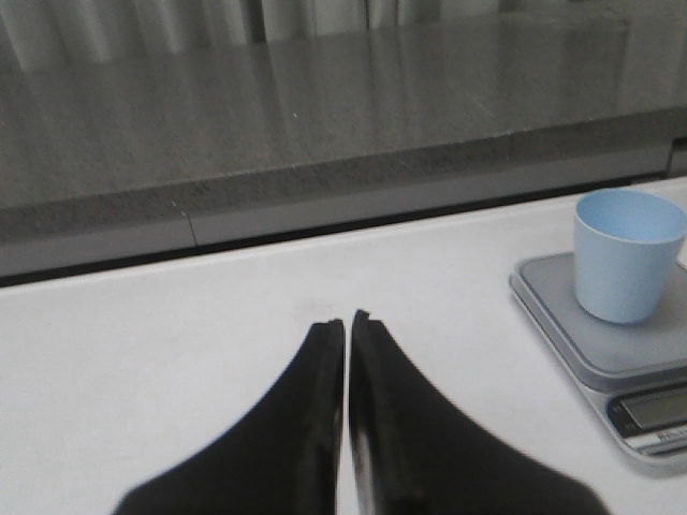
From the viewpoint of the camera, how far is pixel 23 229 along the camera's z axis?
560 millimetres

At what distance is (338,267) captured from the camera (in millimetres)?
568

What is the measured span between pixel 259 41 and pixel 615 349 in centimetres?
95.2

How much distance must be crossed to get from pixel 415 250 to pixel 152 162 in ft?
1.044

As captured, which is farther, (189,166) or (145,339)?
(189,166)

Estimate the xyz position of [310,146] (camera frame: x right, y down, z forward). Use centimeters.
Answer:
(-3.9, -10.1, 60.8)

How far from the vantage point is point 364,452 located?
88mm

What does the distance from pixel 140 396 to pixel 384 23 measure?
92.9cm

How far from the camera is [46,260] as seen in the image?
23.26 inches

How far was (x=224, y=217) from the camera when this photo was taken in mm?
599

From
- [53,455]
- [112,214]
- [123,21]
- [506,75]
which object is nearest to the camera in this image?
[53,455]

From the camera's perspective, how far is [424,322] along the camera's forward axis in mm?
484

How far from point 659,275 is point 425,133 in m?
0.306

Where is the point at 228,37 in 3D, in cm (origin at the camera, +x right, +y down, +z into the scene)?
(-24.2, -40.9, 110.0)

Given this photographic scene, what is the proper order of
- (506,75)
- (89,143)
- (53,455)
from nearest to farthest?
(53,455)
(89,143)
(506,75)

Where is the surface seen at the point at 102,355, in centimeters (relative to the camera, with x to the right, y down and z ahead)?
(-22.0, 11.1, 48.3)

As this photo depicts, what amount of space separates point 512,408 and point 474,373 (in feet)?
0.135

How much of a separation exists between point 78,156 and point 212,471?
67.5 cm

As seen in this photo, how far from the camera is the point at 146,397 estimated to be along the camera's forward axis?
436 millimetres

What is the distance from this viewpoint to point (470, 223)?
0.619m

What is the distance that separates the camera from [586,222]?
0.411 m

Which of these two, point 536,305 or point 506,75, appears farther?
point 506,75

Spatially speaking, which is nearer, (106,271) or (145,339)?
(145,339)
